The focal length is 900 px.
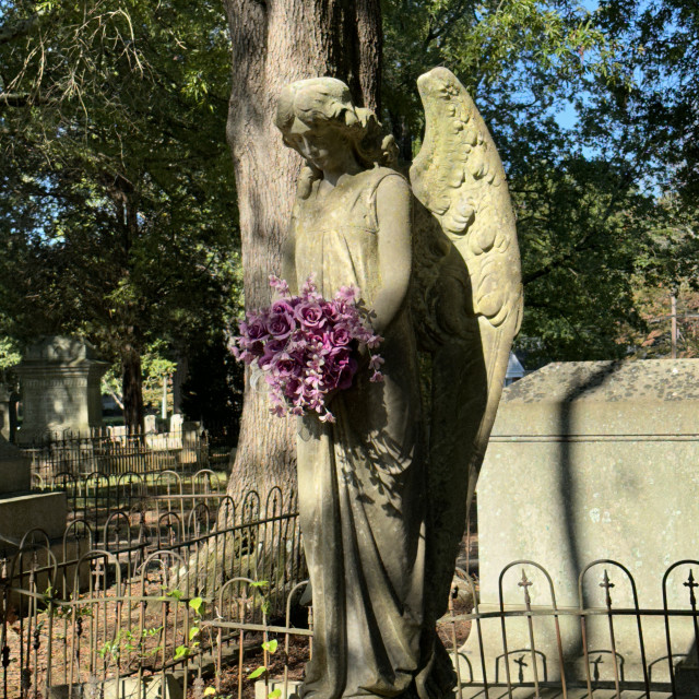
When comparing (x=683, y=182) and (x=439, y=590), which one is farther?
(x=683, y=182)

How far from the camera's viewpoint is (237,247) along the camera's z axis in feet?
69.9

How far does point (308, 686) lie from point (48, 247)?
2040 cm

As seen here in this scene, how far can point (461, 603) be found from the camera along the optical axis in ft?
26.9

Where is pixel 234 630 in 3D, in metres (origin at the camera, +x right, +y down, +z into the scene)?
(-0.86, 2.11, 6.74)

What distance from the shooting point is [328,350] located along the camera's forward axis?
10.1ft

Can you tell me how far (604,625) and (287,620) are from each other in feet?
6.76

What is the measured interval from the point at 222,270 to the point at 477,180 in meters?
20.3

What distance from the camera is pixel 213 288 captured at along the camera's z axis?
2277 centimetres

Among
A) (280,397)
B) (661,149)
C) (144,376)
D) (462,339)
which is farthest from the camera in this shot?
(144,376)

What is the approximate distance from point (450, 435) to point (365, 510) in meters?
0.59

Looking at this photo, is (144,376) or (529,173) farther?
(144,376)

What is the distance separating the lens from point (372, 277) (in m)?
3.36

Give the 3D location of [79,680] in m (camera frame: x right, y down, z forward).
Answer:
(-1.61, 1.97, 5.36)

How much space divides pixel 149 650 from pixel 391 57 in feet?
45.2

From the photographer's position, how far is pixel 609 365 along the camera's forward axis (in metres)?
5.89

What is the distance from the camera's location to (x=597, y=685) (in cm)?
479

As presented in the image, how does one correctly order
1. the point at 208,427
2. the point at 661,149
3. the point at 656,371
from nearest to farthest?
the point at 656,371
the point at 661,149
the point at 208,427

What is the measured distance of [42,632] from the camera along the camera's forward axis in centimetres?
721

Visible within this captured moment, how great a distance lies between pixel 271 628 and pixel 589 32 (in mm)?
11521

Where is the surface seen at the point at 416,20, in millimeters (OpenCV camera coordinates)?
(1335, -6547, 17906)

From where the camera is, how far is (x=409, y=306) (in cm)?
343

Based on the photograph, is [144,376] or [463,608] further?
[144,376]
